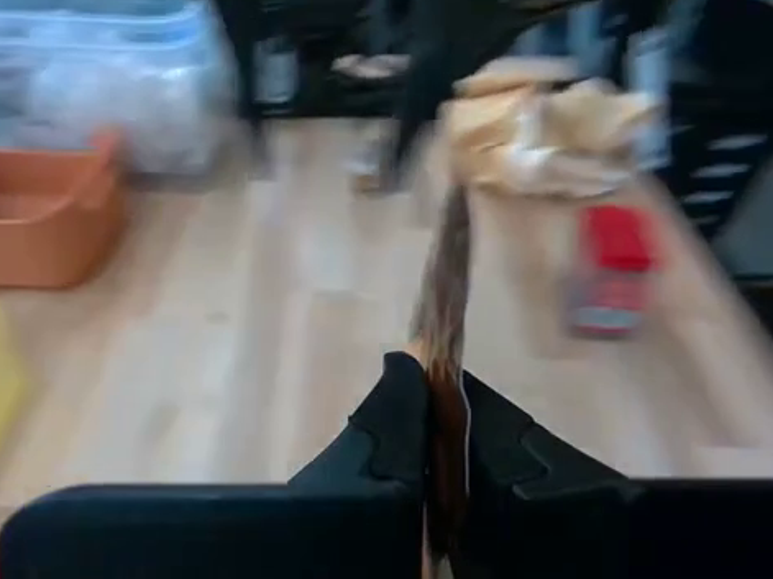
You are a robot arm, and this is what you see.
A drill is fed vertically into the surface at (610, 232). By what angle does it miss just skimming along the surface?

Roughly 88 degrees

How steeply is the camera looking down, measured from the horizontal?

Roughly 45 degrees

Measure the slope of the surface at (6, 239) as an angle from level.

Roughly 82 degrees

